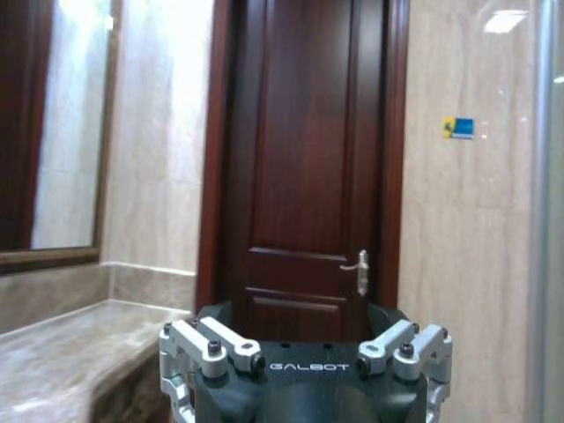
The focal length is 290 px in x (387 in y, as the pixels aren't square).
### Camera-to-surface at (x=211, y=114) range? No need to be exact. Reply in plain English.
The range from the camera to the surface at (x=211, y=114) is 119 centimeters.

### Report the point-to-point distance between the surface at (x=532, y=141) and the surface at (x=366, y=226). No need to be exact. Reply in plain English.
Measured point to point, the surface at (x=532, y=141) and the surface at (x=366, y=226) are 68 centimeters apart.

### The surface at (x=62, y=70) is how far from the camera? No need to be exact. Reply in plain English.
The estimated depth of the surface at (x=62, y=70) from the camera is 126 centimeters.

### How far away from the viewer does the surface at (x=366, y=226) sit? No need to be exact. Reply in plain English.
The z-distance from the camera to the surface at (x=366, y=226) is 124 centimeters.

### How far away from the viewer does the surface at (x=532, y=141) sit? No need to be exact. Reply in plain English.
The range from the camera to the surface at (x=532, y=141) is 112 centimeters.

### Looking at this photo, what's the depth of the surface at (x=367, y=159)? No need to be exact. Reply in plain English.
The camera depth at the surface at (x=367, y=159) is 125 centimeters.

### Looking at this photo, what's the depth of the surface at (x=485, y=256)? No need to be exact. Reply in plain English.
The surface at (x=485, y=256) is at a depth of 111 centimeters.

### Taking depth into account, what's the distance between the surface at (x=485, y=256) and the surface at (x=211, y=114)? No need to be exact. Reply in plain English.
A string stretched from the surface at (x=485, y=256) to the surface at (x=211, y=114) would measure 117 centimeters.

